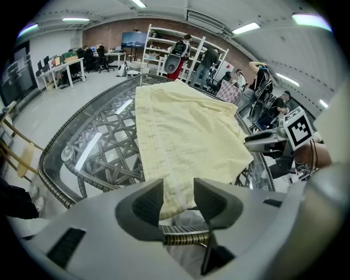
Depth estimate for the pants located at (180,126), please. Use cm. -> 18.5 cm
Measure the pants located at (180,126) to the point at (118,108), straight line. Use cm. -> 17.0 cm
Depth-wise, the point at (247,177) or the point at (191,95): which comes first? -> the point at (247,177)
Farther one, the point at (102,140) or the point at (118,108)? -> the point at (118,108)
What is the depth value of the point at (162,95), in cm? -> 23.0 cm
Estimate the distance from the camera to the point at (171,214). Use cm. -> 9.3 cm
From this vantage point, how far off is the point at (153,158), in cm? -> 12.1 cm
